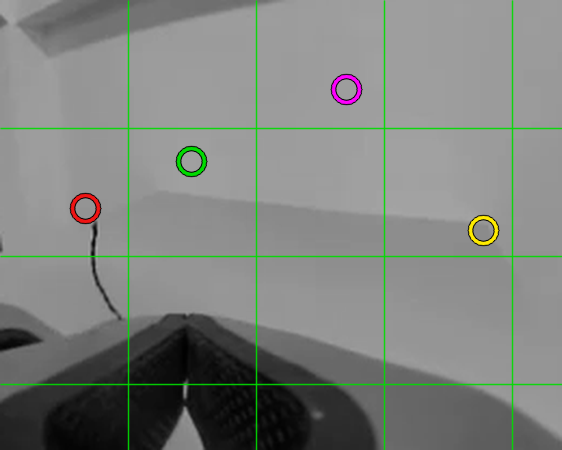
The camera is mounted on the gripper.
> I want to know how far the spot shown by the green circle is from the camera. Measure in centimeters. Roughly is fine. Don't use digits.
One hundred nine centimetres
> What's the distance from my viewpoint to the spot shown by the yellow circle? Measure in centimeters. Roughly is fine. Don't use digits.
Eighty-one centimetres
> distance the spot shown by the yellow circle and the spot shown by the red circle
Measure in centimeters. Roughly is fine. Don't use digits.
One hundred fifty-three centimetres
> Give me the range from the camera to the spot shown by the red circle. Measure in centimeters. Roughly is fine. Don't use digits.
One hundred thirty-seven centimetres
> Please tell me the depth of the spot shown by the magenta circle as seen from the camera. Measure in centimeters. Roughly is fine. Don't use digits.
Eighty-six centimetres
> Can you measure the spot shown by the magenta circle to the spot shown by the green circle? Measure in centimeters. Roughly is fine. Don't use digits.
Fifty-six centimetres
